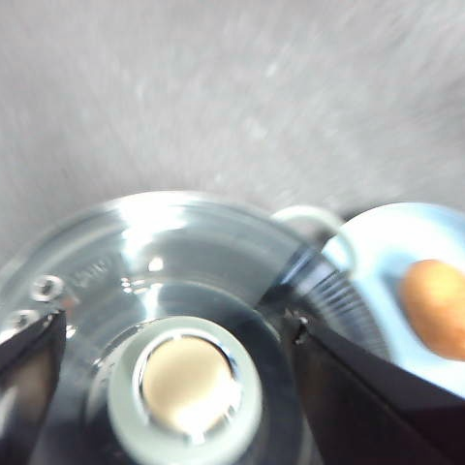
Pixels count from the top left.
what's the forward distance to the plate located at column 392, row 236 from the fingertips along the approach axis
28.3cm
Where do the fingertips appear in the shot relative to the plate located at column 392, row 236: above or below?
Below
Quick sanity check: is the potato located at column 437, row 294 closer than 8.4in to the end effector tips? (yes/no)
No
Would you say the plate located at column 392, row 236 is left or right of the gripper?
Right
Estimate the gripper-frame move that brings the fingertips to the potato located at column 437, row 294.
Right 20.8cm / down 9.7cm / forward 19.6cm
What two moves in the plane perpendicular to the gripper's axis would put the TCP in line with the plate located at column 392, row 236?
Right 21.0cm / down 8.1cm
